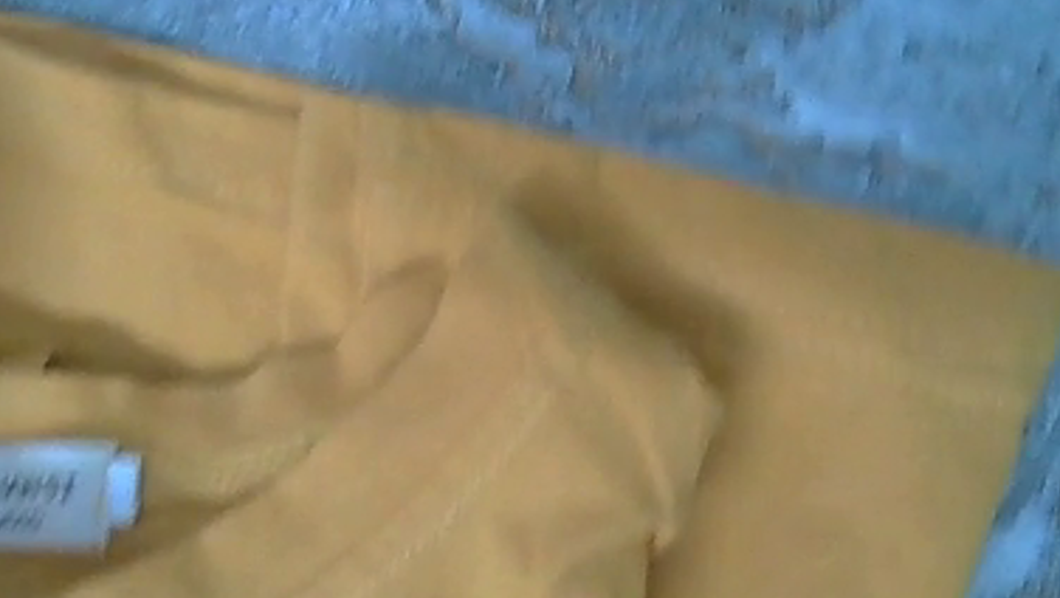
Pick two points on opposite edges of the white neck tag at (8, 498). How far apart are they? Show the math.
Actual size ≈ 1.7 cm
Edges: (8, 444), (8, 551)
Apparent size = 551 - 444 = 107 px
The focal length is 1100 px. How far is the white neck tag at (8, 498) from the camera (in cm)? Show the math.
Distance from the camera = focal length × actual size / apparent size = 1100 × 1.7 / 107 = 17.5 cm
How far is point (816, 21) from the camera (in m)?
0.17
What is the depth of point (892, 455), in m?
0.16
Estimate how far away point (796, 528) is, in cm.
16.4
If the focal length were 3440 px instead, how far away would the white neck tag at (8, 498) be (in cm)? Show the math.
Distance from the camera = focal length × actual size / apparent size = 3440 × 1.7 / 107 = 54.7 cm
